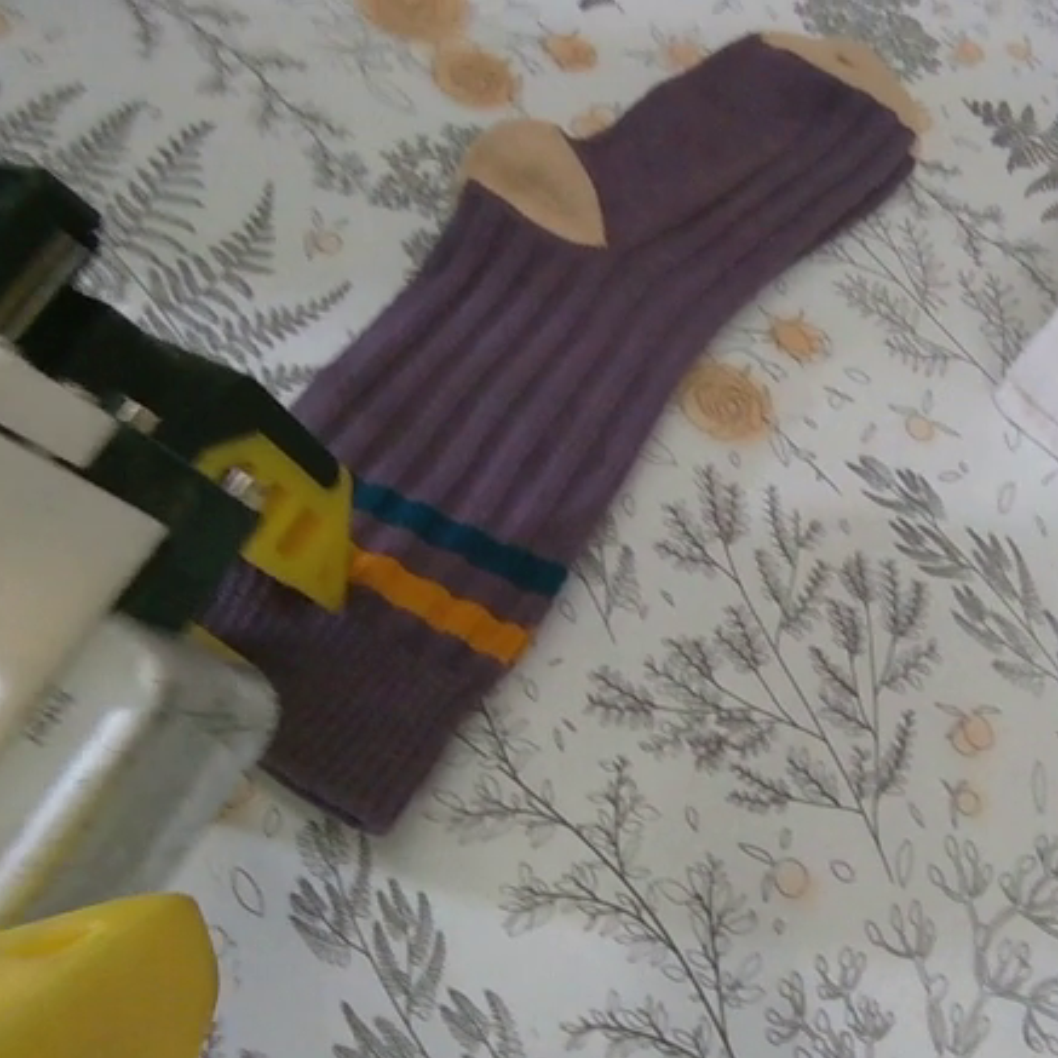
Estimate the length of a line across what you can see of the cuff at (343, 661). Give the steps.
Real span: about 4.5 cm
Endpoints: (278, 777), (380, 598)
Apparent span = sqrt((380 - 278)^2 + (777 - 598)^2) = 206 px
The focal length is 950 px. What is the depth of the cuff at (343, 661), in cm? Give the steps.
Depth = focal length * real span / apparent span = 950 * 4.5 / 206 = 20.8 cm
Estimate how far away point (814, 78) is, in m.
0.33
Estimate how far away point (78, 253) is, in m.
0.14
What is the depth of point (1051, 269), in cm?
34.8
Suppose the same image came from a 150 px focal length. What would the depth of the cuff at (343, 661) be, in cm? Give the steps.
Depth = focal length * real span / apparent span = 150 * 4.5 / 206 = 3.3 cm
